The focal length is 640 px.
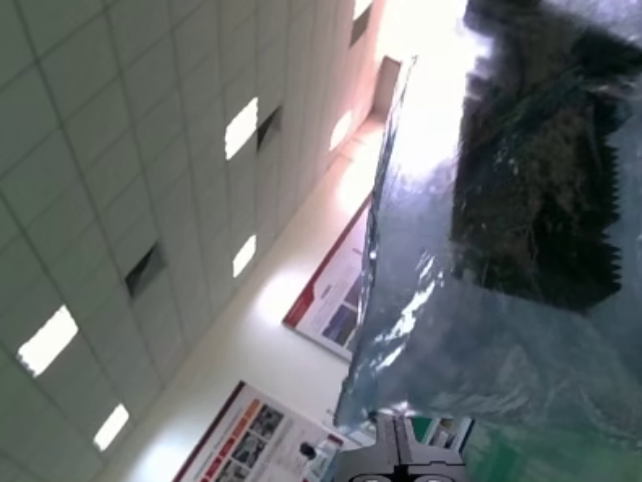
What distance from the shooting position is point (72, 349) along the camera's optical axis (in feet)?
19.420

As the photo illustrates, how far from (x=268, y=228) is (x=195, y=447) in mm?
2953

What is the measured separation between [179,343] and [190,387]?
2.530 ft

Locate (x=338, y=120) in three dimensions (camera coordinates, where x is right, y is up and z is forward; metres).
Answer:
(0.256, 1.733, 9.130)

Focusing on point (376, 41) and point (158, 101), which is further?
point (376, 41)

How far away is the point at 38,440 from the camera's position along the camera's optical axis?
6.218m

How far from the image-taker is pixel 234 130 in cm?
650.4

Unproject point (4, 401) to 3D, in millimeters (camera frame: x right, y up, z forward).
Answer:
(-2546, -1289, 5380)

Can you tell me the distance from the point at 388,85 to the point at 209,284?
417.9 cm

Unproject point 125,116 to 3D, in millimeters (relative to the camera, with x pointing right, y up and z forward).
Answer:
(-1445, 933, 4807)

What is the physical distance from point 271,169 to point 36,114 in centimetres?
406.7

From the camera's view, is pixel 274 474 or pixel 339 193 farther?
pixel 339 193

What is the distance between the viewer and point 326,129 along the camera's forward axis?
891.7cm

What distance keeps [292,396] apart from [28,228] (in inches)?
187.63

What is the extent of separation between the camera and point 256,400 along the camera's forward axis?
8198 millimetres

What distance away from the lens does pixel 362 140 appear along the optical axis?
10.073 meters

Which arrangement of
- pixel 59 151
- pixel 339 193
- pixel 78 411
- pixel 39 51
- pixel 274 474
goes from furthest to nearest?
pixel 339 193
pixel 274 474
pixel 78 411
pixel 59 151
pixel 39 51

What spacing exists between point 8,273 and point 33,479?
2927 mm

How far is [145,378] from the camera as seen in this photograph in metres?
7.722

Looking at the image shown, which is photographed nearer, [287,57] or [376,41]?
[287,57]

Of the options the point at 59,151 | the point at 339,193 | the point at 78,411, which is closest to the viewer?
the point at 59,151

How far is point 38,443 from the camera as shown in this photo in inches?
245.58

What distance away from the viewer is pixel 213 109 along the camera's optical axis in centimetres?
588.2
